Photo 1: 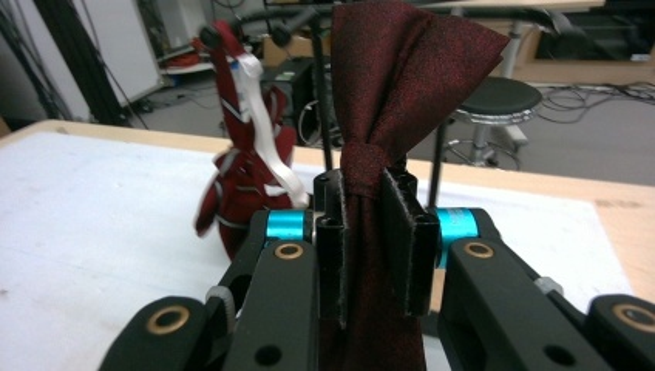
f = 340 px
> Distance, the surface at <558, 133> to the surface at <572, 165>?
11.9 inches.
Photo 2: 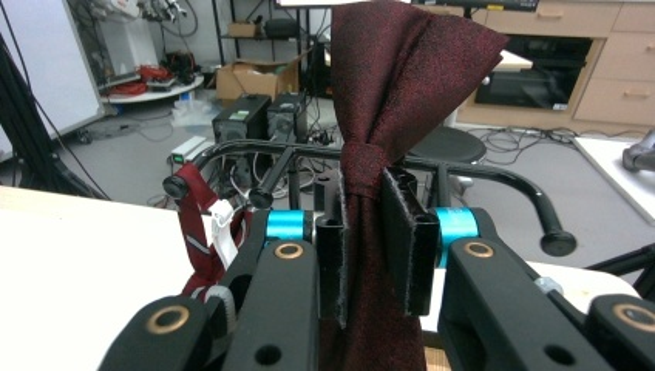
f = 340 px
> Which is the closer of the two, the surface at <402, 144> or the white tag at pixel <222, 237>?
The surface at <402, 144>.
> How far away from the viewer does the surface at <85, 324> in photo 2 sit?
12.3 inches.
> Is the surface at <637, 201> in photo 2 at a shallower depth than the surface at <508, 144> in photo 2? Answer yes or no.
Yes.
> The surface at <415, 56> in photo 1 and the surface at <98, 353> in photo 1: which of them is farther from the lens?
The surface at <98, 353> in photo 1.
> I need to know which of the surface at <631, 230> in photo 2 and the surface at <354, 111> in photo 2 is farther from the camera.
The surface at <631, 230> in photo 2.
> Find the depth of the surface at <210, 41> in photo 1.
7.7 inches.
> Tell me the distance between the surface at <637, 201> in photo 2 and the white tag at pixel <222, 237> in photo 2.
79.0 inches.
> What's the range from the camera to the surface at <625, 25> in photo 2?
73.8 inches.
